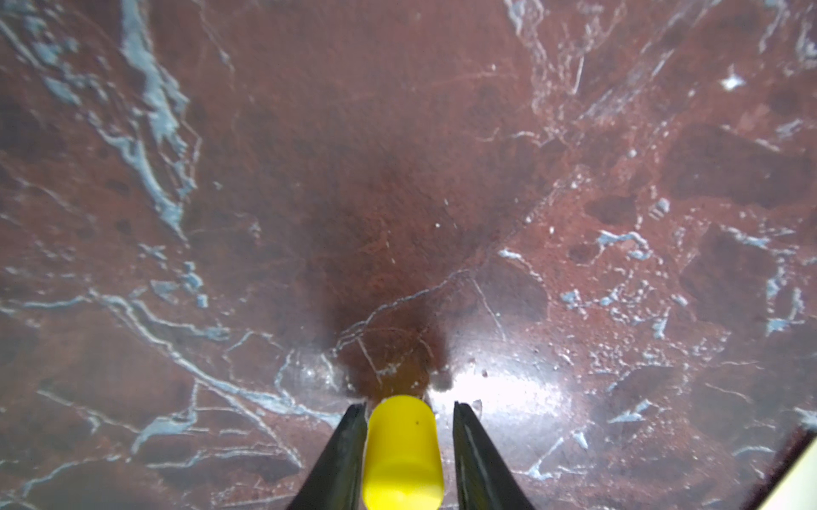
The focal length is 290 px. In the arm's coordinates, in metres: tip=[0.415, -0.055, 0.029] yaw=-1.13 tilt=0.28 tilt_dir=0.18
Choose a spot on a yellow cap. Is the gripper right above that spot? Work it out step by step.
Yellow cap: at (402, 450)
Going straight down, the gripper lands at: (407, 416)
Gap right in the picture ≈ -0.002 m
Gap up in the picture ≈ -0.002 m
Picture right, in the arm's axes = (cos(yaw), sin(yaw)) = (cos(-1.13), sin(-1.13)) = (0.427, -0.904)
Picture up, in the arm's axes = (-sin(yaw), cos(yaw)) = (0.904, 0.427)
Move = gap right × picture right + gap up × picture up = -0.002 × (0.427, -0.904) + (-0.002) × (0.904, 0.427) = (-0.003, 0.001) m
Target = tip + move = (0.415, -0.055) + (-0.003, 0.001) = (0.412, -0.054) m
Length of the move = √((-0.003)² + 0.001²) = 0.003 m
Lined up (within 0.02 m)? 0.003 < 0.02, so yes
